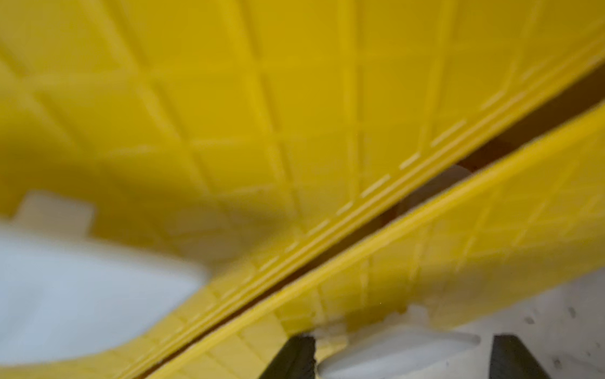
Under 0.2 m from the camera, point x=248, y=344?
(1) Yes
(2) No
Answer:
1
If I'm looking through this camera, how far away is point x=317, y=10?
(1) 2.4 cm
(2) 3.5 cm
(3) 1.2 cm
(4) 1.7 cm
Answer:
2
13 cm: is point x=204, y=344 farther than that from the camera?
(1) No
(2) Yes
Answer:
1
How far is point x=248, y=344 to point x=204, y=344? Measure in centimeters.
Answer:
1.0 cm
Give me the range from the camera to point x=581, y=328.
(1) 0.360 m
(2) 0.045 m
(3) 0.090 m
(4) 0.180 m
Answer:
3
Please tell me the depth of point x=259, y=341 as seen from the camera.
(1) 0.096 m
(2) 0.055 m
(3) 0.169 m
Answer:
1
